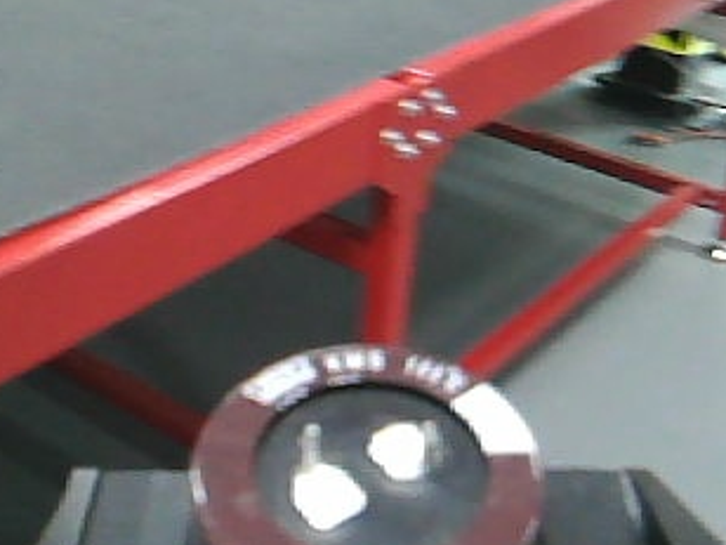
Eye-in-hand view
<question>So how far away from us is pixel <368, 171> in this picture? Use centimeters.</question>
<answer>117.0 centimeters.</answer>
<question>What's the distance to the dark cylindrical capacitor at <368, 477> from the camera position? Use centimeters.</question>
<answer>10.6 centimeters.</answer>
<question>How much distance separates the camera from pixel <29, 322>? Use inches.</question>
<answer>33.6 inches.</answer>
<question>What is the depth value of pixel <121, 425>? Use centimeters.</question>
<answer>190.8 centimeters.</answer>
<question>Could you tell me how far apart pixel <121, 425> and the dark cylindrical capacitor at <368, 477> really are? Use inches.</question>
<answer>73.2 inches.</answer>
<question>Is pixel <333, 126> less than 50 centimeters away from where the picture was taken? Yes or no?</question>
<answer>No.</answer>
